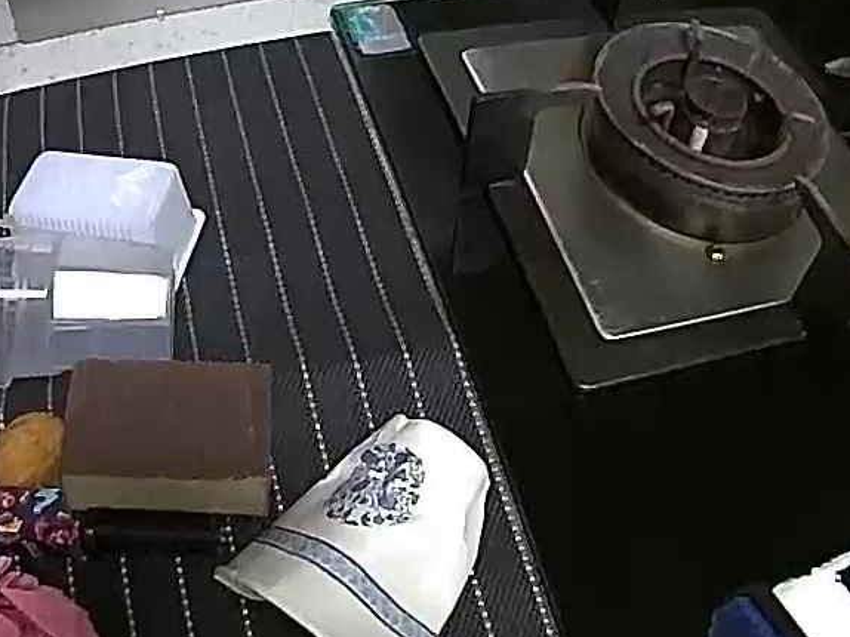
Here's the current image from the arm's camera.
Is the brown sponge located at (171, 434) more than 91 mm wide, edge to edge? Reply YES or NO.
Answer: NO
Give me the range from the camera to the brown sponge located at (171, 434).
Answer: 30.0 cm
